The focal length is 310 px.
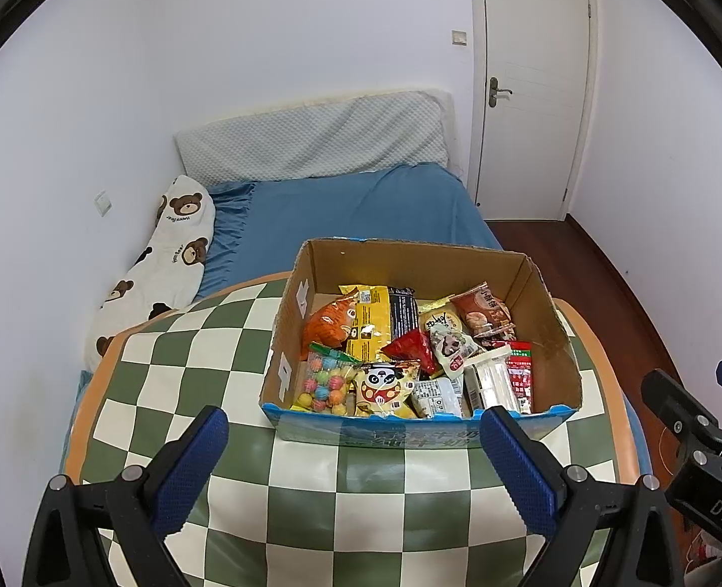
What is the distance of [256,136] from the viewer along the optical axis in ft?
4.893

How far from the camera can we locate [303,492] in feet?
0.960

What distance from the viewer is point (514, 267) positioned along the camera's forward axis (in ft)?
1.573

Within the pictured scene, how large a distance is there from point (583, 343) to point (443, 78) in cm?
138.8

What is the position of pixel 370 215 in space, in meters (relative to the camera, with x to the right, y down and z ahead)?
(0.042, -0.333, 1.304)

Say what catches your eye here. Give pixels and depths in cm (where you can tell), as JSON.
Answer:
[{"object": "panda packet", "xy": [383, 391], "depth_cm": 33.4}, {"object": "gumball bag", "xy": [325, 386], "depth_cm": 34.0}, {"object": "yellow packet", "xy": [368, 323]}, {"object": "blue bed", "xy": [350, 208], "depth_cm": 136.4}, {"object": "cardboard box", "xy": [541, 298], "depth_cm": 42.1}]

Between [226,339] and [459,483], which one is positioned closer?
[459,483]

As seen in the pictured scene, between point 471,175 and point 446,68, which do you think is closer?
point 446,68

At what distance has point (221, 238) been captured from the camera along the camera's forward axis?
1.381 meters

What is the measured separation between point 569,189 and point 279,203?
1790mm

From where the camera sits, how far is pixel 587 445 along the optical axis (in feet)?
1.012

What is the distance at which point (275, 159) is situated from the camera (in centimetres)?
158.7

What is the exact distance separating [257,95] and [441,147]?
99.1cm

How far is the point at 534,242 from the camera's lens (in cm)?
170.2

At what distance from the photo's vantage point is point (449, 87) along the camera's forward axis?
1265 millimetres

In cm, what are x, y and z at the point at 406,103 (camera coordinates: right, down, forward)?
(23.2, -95.1, 133.9)

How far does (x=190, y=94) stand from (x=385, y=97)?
3.395 feet
